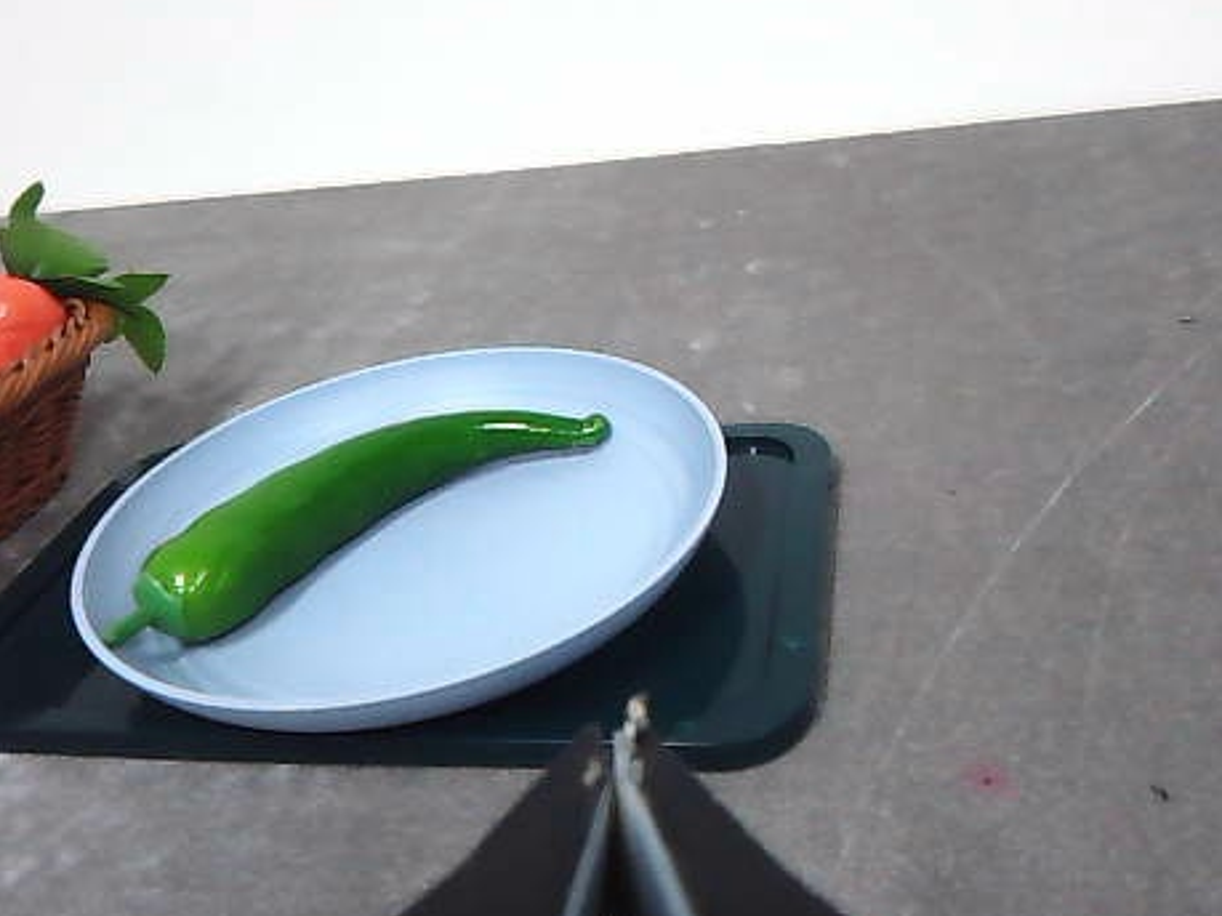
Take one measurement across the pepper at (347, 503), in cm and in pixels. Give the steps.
Physical span ≈ 14.9 cm
Edge pixels: (121, 618), (529, 411)
Span in the image = √((529 − 121)² + (618 − 411)²) = 458 px
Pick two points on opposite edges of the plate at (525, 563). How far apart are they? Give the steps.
Physical span ≈ 18.9 cm
Edge pixels: (80, 634), (725, 450)
Span in the image = √((725 − 80)² + (634 − 450)²) = 671 px
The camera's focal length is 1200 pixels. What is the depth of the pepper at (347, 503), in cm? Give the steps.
Depth = focal length × physical span ÷ span in the image = 1200 × 14.9 ÷ 458 = 39.0 cm
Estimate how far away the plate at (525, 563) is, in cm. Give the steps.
Depth = focal length × physical span ÷ span in the image = 1200 × 18.9 ÷ 671 = 33.8 cm
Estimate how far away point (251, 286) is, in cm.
64.3
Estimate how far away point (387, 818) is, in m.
0.298
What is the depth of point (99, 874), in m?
0.295
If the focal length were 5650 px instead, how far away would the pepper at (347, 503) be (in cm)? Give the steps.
Depth = focal length × physical span ÷ span in the image = 5650 × 14.9 ÷ 458 = 183.8 cm
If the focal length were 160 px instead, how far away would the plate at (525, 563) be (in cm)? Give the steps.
Depth = focal length × physical span ÷ span in the image = 160 × 18.9 ÷ 671 = 4.5 cm
